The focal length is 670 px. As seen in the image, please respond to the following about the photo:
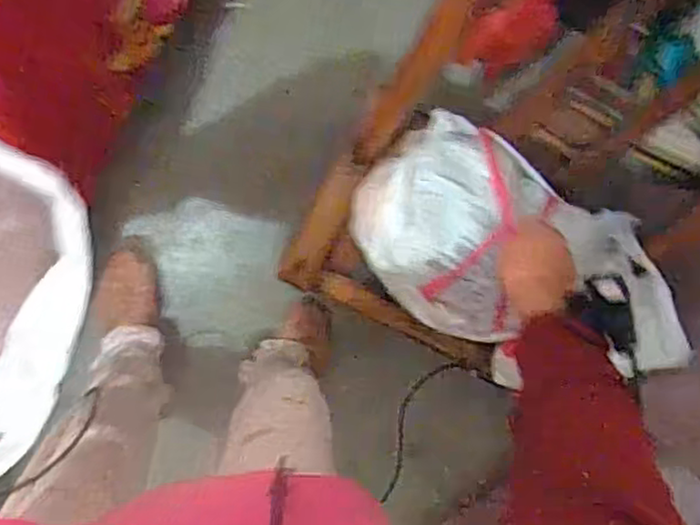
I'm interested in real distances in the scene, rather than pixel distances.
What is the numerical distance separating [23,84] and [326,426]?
515 mm

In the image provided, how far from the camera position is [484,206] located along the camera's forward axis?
2.133ft

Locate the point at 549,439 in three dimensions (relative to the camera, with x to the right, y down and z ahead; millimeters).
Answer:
(141, 126, 462)

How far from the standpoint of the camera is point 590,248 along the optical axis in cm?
76.0

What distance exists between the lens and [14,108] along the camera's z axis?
2.663 ft

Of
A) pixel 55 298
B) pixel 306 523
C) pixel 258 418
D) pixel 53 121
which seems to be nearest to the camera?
pixel 55 298

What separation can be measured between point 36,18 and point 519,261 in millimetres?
588

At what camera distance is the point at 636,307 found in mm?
729

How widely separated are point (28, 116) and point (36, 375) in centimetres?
47.1

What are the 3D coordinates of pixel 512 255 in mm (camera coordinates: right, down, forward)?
(148, -6, 598)

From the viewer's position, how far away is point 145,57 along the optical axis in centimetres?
93.6

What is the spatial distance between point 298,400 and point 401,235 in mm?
204

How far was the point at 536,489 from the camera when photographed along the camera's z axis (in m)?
0.458

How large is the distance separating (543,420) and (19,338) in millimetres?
359

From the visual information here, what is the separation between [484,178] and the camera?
2.152 feet

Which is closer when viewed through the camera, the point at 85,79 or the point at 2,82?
the point at 2,82

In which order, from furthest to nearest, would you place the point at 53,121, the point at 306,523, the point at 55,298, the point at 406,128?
the point at 53,121 > the point at 406,128 > the point at 306,523 > the point at 55,298

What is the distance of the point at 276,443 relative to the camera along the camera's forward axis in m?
0.649

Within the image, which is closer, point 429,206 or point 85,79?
point 429,206

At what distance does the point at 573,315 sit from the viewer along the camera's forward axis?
485 mm

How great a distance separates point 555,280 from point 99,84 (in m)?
0.632

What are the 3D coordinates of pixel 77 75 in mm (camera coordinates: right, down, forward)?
(-328, -227, 867)
